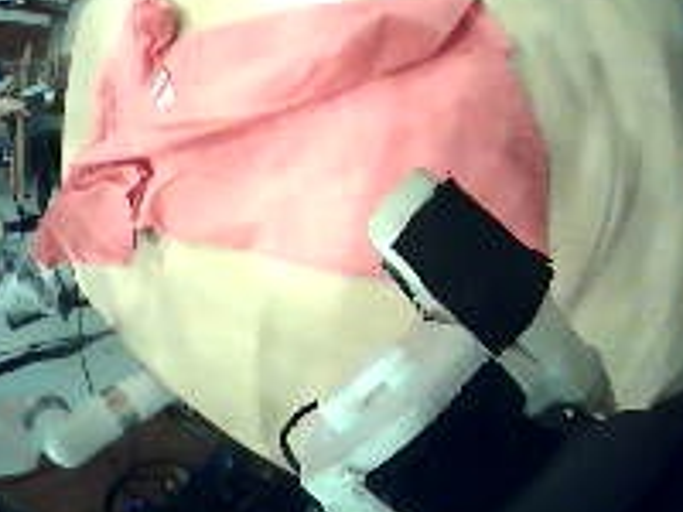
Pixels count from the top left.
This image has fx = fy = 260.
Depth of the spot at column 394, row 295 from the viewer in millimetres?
About 205 millimetres
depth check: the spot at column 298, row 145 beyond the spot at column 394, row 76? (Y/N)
Y
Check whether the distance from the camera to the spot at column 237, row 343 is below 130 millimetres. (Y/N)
N
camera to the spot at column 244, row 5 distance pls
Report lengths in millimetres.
About 150 millimetres
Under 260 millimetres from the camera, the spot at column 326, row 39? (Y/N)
Y
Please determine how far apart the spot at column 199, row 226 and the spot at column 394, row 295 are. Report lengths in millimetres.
About 181 millimetres
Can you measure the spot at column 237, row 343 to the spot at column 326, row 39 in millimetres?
About 305 millimetres
